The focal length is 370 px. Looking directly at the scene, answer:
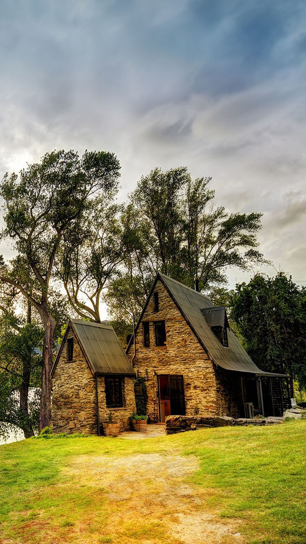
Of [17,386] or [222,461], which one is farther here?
[17,386]

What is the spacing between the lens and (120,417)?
19125mm

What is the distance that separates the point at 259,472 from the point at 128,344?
16381 mm

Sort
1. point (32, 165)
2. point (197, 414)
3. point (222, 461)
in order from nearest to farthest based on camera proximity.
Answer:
point (222, 461)
point (197, 414)
point (32, 165)

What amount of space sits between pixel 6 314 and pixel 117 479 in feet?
68.2

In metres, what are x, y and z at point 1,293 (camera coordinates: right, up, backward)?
(-10.94, -1.56, -26.41)

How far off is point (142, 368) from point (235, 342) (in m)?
7.95

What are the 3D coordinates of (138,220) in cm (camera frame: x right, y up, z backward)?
(-123, 454, -3191)

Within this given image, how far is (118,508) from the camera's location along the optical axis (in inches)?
252

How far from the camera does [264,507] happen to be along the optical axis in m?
5.88

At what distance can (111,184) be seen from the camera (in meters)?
26.5

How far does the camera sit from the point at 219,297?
34438mm

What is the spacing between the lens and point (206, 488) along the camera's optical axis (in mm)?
7109

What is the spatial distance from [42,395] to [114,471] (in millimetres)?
15157

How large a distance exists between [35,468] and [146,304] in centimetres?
1341

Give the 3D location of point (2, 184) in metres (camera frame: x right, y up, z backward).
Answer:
(-9.70, 5.64, -23.58)

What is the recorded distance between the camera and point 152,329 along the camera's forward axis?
2198 cm

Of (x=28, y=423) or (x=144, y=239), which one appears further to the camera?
(x=144, y=239)

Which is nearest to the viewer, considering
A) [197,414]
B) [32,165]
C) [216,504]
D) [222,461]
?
[216,504]

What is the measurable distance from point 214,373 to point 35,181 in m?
16.3

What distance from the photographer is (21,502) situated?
7.03 meters

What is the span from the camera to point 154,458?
10.5 metres

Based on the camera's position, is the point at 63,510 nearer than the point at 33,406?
Yes
